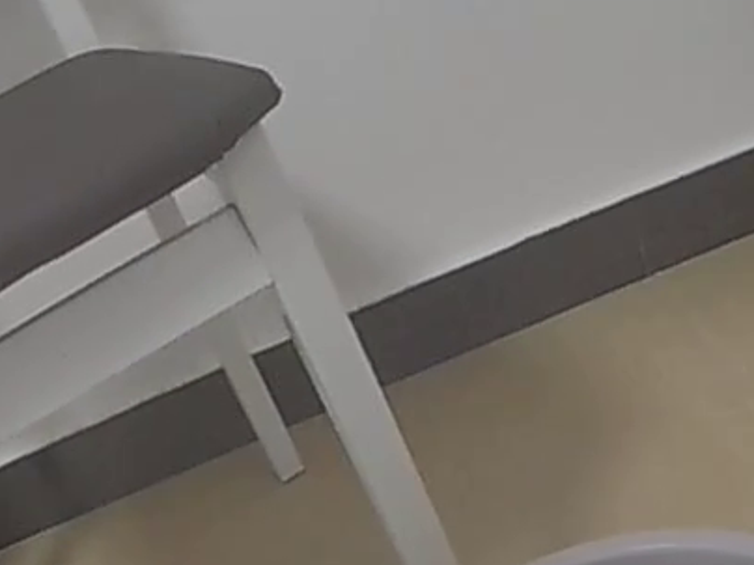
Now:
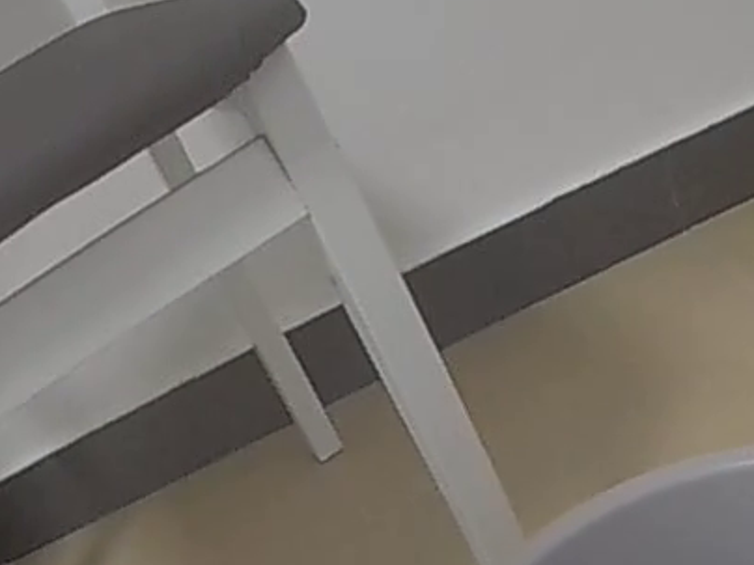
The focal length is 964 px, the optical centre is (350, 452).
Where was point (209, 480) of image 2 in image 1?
[174, 490]
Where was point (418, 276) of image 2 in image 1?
[374, 315]
